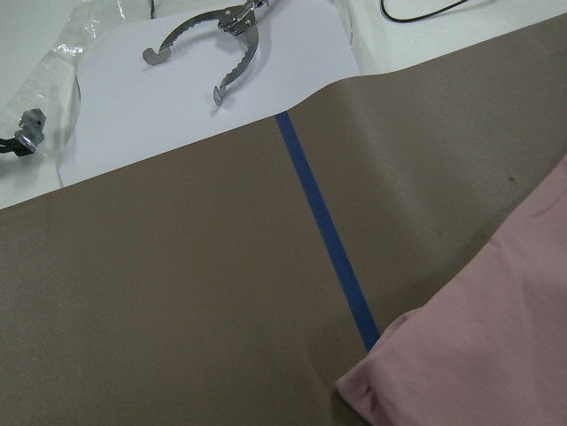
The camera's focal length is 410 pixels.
Measured from the camera, the farther of the spot at pixel <6, 113> and the spot at pixel <397, 74> is the spot at pixel <6, 113>.
Comparing how far the spot at pixel <422, 254> and the spot at pixel <445, 97> are from the camera, the nearer is the spot at pixel <422, 254>.
The straight-line distance between the spot at pixel <347, 106> and the spot at pixel <6, 113> is 38.5 centimetres.
The estimated depth of the spot at pixel <482, 295> from the camera is 23.3 centimetres.
Comparing the spot at pixel <347, 106> with the spot at pixel <377, 54>, the object at greater depth is the spot at pixel <377, 54>.
